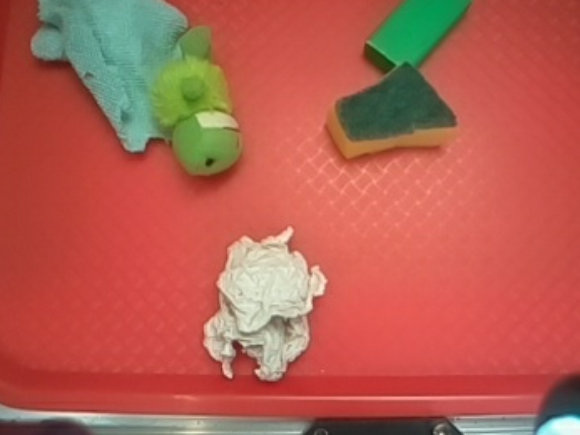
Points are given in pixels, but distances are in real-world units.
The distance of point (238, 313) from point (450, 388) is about 11.2 cm.
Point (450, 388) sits 26.7 cm from the camera.
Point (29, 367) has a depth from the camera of 28.9 cm.
